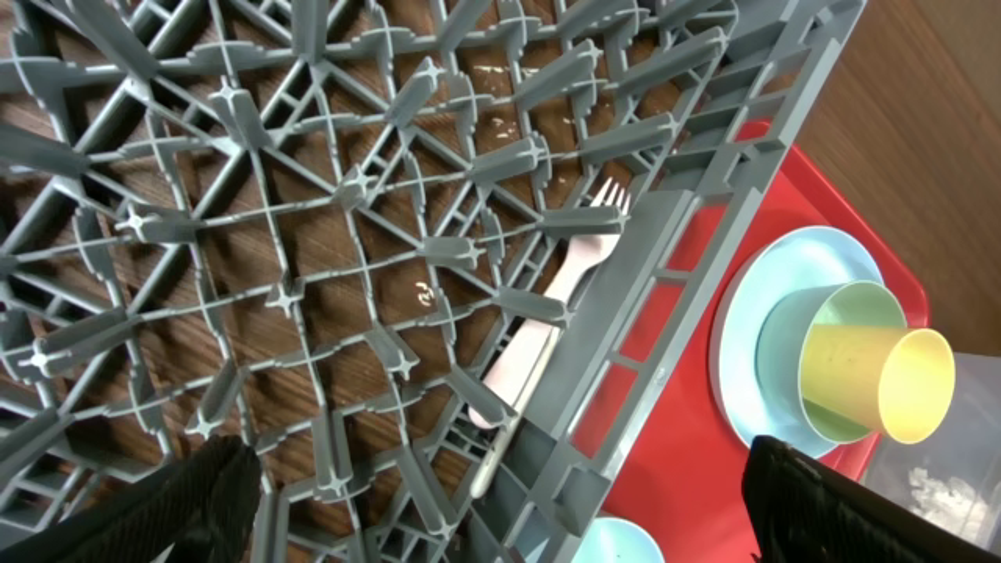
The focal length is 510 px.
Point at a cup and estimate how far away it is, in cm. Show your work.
Position in the image: (878, 368)
Endpoints: (875, 429), (880, 327)
Span in pixels = sqrt((880 - 875)**2 + (429 - 327)**2) = 102 px
True span ~ 6.5 cm
Distance from the camera = focal length * true span / span in pixels = 510 * 6.5 / 102 = 32.5 cm
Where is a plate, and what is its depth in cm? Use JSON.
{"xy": [815, 258], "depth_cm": 39.9}
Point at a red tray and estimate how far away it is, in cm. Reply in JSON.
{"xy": [676, 491], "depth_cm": 37.5}
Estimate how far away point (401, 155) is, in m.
0.270
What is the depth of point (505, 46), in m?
0.291
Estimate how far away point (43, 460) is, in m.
0.228
